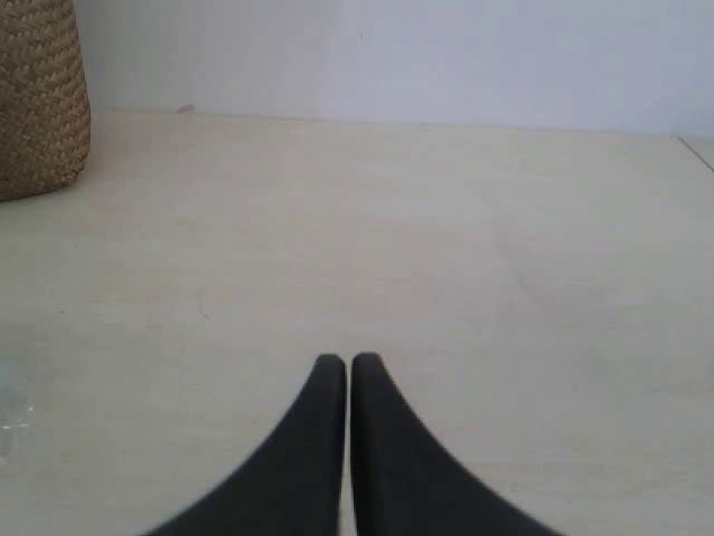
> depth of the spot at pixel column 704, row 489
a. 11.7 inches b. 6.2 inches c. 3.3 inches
a
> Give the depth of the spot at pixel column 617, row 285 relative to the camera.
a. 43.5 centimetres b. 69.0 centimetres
a
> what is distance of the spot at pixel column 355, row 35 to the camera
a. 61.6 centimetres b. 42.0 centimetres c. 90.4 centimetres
a
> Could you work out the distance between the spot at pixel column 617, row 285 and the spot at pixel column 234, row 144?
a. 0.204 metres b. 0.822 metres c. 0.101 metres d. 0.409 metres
d
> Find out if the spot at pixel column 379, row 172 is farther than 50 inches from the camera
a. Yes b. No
b
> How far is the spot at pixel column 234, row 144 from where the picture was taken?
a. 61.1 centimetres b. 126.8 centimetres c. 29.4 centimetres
a
